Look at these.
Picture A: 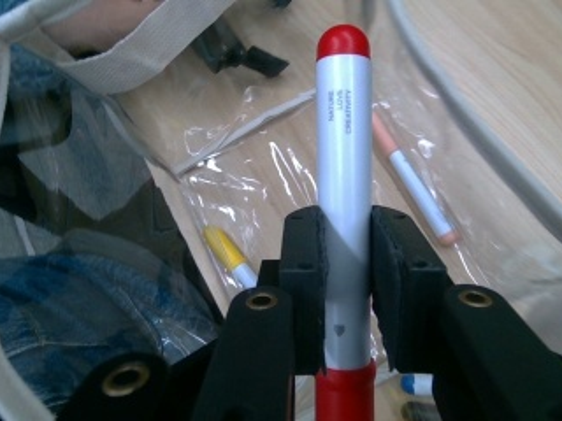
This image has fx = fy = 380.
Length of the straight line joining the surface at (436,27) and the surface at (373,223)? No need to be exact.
About 34 cm
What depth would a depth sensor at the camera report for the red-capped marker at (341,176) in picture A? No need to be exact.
About 10 cm
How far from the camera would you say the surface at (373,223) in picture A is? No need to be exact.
About 10 cm
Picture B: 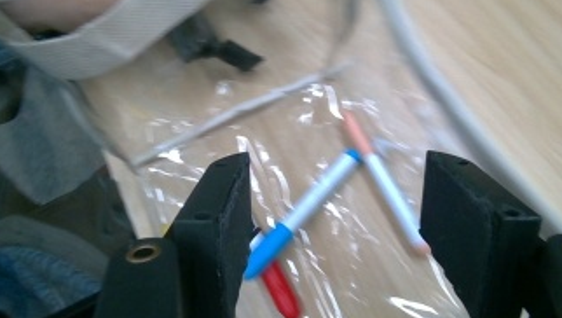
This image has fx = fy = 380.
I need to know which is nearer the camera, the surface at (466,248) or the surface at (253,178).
The surface at (466,248)
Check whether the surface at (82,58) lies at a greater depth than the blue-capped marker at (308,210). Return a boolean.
False
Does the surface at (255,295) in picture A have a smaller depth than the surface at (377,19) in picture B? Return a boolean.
True
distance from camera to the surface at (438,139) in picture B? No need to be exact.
About 33 cm
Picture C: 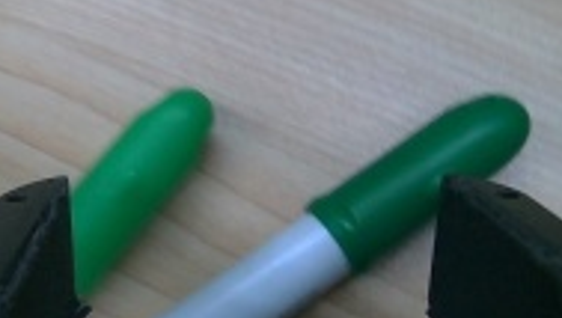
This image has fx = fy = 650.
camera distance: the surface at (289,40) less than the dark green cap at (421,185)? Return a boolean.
False
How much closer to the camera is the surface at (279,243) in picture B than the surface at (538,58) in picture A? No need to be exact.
5 cm
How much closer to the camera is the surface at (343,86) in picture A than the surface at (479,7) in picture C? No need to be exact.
6 cm
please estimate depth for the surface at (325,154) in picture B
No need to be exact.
About 33 cm
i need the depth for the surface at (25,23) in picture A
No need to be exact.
About 16 cm
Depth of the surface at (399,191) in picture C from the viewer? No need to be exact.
About 13 cm
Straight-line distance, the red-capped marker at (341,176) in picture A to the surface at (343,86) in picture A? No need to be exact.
About 2 cm
